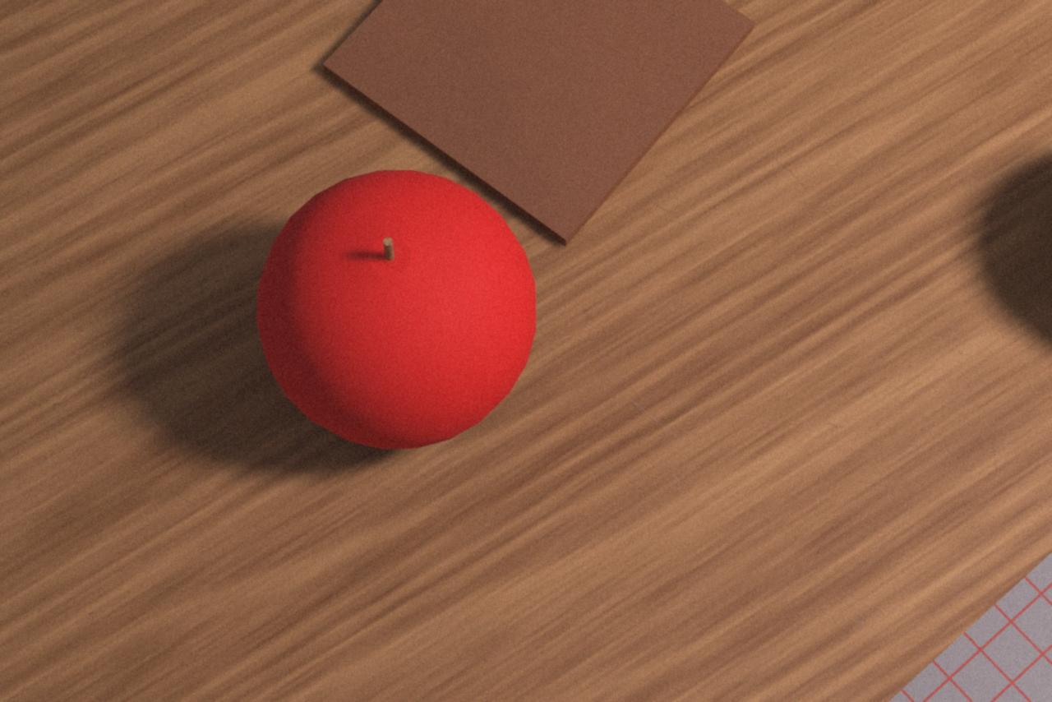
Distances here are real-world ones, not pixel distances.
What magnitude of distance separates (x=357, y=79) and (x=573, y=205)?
0.271ft

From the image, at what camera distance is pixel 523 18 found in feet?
2.14

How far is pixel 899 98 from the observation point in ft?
2.13

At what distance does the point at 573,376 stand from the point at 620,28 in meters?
0.12

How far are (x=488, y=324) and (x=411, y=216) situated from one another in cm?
3.7

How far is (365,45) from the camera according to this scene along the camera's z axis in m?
0.65

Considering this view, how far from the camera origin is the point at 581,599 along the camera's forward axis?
0.59 m

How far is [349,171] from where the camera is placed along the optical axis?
639 mm

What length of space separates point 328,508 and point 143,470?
57 mm

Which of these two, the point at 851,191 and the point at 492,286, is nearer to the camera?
the point at 492,286

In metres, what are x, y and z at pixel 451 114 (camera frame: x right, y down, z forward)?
(-0.024, -0.076, 0.640)

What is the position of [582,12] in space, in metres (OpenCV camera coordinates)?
(0.018, -0.111, 0.654)

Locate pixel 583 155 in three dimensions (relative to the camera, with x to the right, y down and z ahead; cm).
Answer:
(1.8, -6.2, 63.5)

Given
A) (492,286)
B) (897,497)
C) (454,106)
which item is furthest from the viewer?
(454,106)

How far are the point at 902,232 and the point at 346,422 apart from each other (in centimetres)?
19.3

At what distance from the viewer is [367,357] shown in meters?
0.54

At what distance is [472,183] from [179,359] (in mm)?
108

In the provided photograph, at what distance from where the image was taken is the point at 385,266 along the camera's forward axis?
54.5 cm

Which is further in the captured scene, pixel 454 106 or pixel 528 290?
pixel 454 106

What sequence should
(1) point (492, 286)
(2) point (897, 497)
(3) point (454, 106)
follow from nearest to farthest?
(1) point (492, 286) < (2) point (897, 497) < (3) point (454, 106)

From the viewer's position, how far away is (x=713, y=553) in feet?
1.95

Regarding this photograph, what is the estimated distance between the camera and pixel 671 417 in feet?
2.00

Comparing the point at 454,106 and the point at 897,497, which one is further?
the point at 454,106
